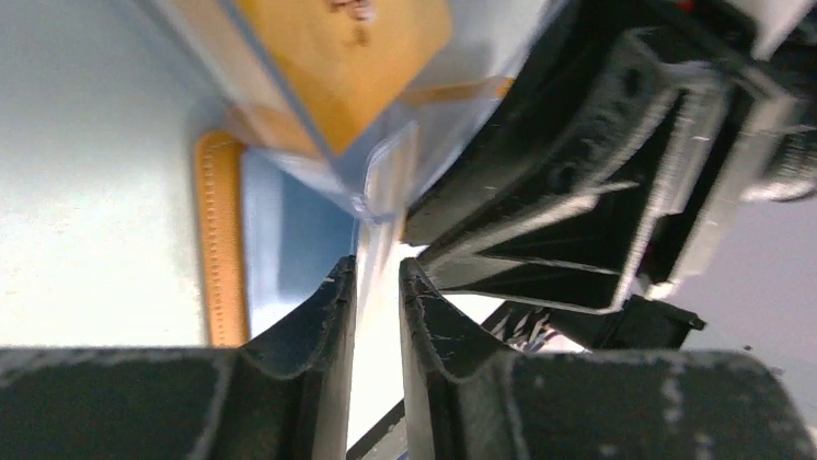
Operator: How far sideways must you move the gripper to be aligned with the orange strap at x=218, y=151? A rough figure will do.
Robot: Left by 0.05m.
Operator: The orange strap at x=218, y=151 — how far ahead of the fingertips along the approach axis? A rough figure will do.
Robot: 0.02m.
